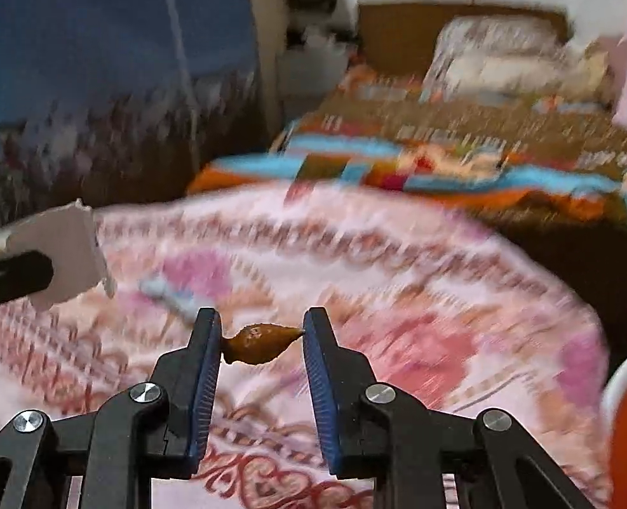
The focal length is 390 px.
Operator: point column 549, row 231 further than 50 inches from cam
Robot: no
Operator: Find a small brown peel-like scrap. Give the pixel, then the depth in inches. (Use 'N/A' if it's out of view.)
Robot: column 260, row 344, 4.9 inches
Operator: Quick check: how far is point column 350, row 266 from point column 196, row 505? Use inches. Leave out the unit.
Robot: 6.8
